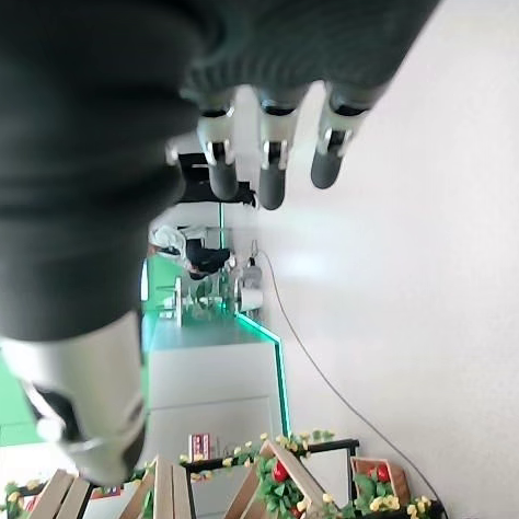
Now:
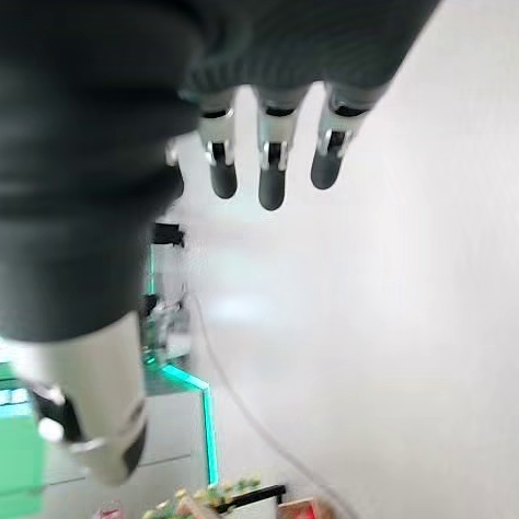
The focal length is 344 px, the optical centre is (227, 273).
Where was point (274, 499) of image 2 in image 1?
[347, 451]
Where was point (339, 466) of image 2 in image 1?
[414, 434]
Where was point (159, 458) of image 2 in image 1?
[240, 396]
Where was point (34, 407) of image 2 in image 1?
on the gripper
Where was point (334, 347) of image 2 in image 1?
[418, 328]
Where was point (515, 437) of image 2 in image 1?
out of view
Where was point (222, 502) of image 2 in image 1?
[301, 447]
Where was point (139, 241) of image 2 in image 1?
on the gripper
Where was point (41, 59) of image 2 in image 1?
on the gripper
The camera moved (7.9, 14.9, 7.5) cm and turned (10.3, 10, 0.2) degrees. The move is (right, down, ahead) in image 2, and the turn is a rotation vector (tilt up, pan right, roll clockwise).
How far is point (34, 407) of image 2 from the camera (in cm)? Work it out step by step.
Match in image 1: it moves with the camera, so can't triangulate
Depth by eye ≈ 9.0 cm
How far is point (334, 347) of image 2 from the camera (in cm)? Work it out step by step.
Match in image 1: (418, 328)
Lens distortion: small
With the camera's turn undone = (418, 328) rotated by (-10.3, -10, -0.2) degrees = (352, 387)
Disparity in y = 387 − 347 = 40 px
Pixels from centre = 387 − 273 = 114 px
Depth = (focal length × move down − pixels from centre × move ahead) ÷ disparity = (344 × 14.9 − 114 × 7.5) ÷ 40 = (5125.6 − 855) ÷ 40 = 4270.6 ÷ 40 = 106.8 cm
